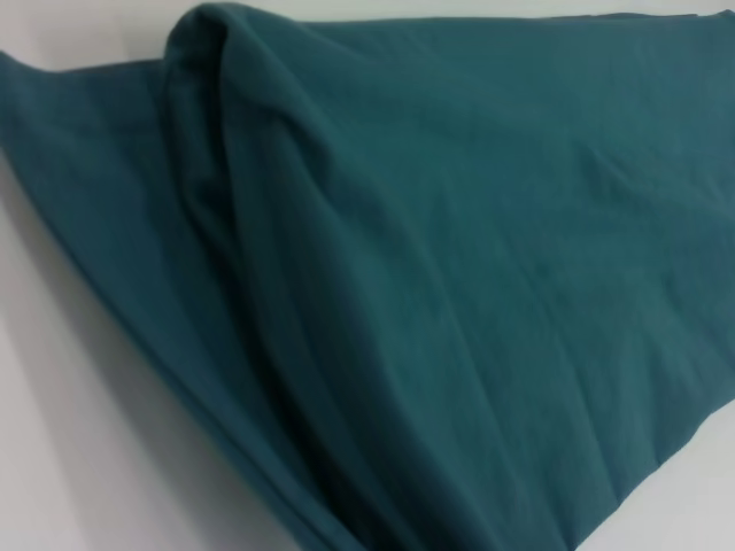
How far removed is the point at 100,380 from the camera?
0.637 ft

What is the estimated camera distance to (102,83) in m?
0.231

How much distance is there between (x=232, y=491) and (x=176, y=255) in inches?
2.94

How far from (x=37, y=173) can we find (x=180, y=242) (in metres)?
0.045

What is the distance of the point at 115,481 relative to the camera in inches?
7.34

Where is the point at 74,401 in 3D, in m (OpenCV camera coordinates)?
(-0.076, 0.032, 0.188)

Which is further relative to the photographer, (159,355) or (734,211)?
(734,211)

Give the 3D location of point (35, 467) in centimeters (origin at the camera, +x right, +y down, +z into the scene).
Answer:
(-8.1, 4.7, 17.7)

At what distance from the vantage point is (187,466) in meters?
0.199

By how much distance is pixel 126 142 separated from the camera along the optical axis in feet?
0.750

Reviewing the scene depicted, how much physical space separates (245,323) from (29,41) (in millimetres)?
110

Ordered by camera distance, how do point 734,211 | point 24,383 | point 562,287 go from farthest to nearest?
1. point 734,211
2. point 562,287
3. point 24,383

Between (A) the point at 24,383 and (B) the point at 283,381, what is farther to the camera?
(B) the point at 283,381

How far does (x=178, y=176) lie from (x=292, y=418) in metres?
0.088

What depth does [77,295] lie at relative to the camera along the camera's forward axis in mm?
200

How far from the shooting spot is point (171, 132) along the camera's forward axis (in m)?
0.238

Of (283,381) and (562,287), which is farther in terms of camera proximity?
(562,287)

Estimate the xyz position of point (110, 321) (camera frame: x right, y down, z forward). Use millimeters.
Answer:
(-72, 12, 202)

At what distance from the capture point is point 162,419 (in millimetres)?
200

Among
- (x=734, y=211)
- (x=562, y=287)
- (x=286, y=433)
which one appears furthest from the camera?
(x=734, y=211)

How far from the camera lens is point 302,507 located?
21.1cm

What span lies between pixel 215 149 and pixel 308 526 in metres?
0.126

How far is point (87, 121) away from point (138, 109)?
0.72 inches
